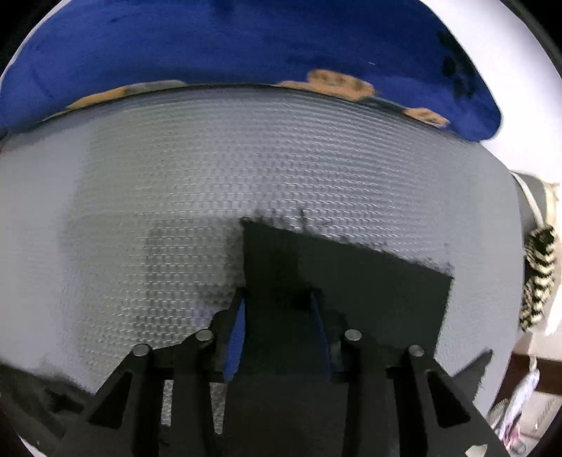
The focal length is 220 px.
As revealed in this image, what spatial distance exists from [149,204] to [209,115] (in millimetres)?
77

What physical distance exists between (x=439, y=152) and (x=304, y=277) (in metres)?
0.202

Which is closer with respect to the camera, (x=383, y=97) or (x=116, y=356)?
(x=116, y=356)

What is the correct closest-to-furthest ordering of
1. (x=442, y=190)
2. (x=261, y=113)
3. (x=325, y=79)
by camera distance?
(x=325, y=79), (x=261, y=113), (x=442, y=190)

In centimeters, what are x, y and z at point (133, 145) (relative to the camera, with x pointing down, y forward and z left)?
(-7.0, 12.3, 10.9)

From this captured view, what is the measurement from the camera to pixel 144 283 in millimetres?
118

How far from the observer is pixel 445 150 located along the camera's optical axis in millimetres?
178

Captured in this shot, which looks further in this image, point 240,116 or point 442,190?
point 442,190

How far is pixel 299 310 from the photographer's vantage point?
5.23 inches

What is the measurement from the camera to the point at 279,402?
12.3 centimetres

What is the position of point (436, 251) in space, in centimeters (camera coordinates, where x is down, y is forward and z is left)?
(1.1, 16.1, -14.4)

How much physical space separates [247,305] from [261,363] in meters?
0.041

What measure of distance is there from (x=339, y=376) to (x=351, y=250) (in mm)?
94

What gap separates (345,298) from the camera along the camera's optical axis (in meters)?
0.138

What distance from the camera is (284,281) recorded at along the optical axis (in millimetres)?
131

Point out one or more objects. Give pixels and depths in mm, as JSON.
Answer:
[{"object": "pant leg hem", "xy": [344, 278], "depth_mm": 139}]

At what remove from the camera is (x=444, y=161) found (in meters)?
0.176

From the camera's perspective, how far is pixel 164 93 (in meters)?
0.130
